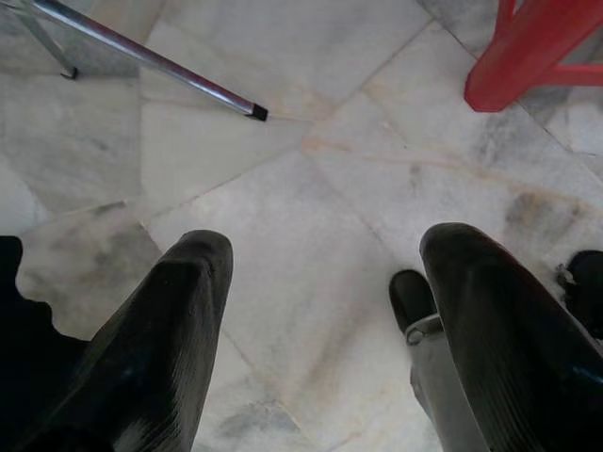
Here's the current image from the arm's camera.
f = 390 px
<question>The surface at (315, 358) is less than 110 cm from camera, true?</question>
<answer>yes</answer>
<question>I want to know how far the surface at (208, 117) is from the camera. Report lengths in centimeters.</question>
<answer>around 69.1 cm</answer>
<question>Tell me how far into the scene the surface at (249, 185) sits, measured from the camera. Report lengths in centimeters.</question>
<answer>around 68.0 cm</answer>
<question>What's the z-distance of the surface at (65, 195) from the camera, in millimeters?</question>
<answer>around 739 mm</answer>
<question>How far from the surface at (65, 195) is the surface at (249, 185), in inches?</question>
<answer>around 14.6 in</answer>
